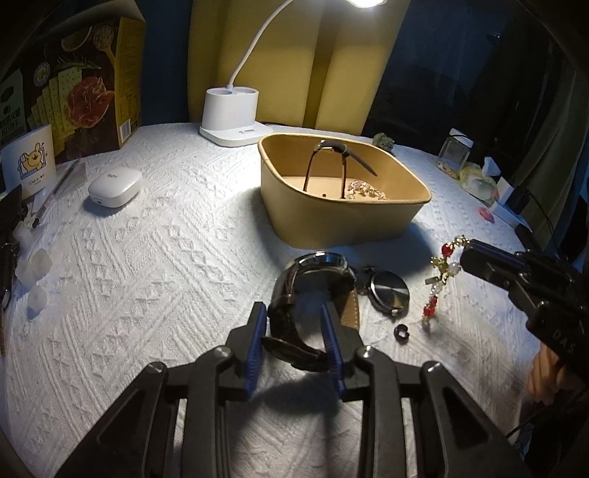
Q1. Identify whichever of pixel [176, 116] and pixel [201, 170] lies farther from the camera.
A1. pixel [176, 116]

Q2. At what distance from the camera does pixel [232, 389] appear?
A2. 0.063 m

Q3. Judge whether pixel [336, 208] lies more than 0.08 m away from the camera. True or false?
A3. true

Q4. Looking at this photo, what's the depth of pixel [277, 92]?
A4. 0.339 m

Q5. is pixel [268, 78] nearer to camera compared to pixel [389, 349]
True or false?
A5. false

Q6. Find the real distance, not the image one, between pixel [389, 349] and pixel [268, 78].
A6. 0.425 m

